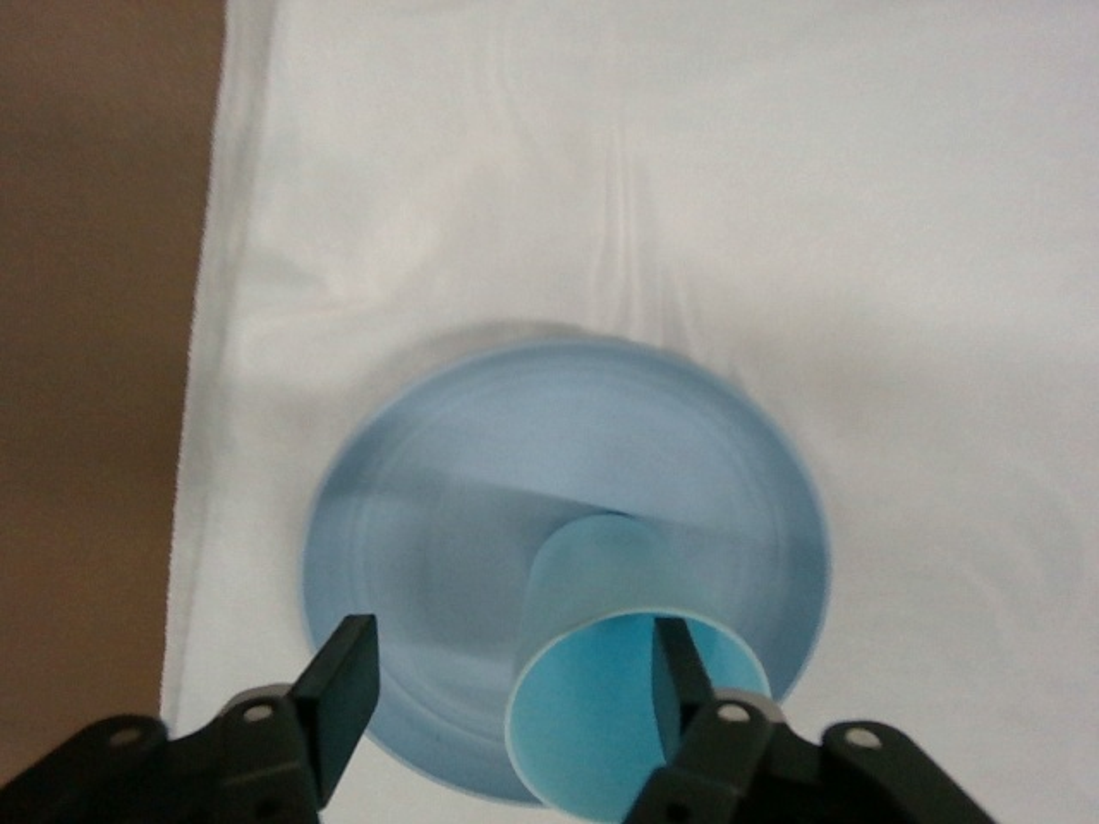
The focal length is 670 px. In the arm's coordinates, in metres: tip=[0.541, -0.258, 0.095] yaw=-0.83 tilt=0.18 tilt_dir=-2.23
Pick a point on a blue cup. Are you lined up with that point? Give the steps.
Blue cup: pixel (627, 678)
Going straight down, the gripper lands at: (514, 642)
Offset right in the picture: about 0.036 m
Offset up in the picture: about -0.044 m
Picture right, in the arm's axes = (cos(yaw), sin(yaw)) = (cos(-0.83), sin(-0.83)) = (0.675, -0.738)
Picture up, in the arm's axes = (-sin(yaw), cos(yaw)) = (0.738, 0.675)
Move = offset right * picture right + offset up * picture up = 0.036 * (0.675, -0.738) + (-0.044) * (0.738, 0.675) = (-0.008, -0.056) m
Goal = tip + move = (0.541, -0.258) + (-0.008, -0.056) = (0.533, -0.314) m
Distance to move = sqrt((-0.008)^2 + (-0.056)^2) = 0.057 m
Lined up (within 0.02 m)? 0.057 >= 0.02, so no
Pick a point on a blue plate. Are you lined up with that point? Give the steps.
Blue plate: pixel (445, 514)
Going straight down, the gripper lands at: (514, 642)
Offset right in the picture: about -0.028 m
Offset up in the picture: about 0.002 m
Picture right, in the arm's axes = (cos(yaw), sin(yaw)) = (cos(-0.83), sin(-0.83)) = (0.675, -0.738)
Picture up, in the arm's axes = (-sin(yaw), cos(yaw)) = (0.738, 0.675)
Move = offset right * picture right + offset up * picture up = -0.028 * (0.675, -0.738) + 0.002 * (0.738, 0.675) = (-0.017, 0.022) m
Goal = tip + move = (0.541, -0.258) + (-0.017, 0.022) = (0.524, -0.236) m
Distance to move = sqrt((-0.017)^2 + 0.022^2) = 0.028 m
Lined up (within 0.02 m)? 0.028 >= 0.02, so no
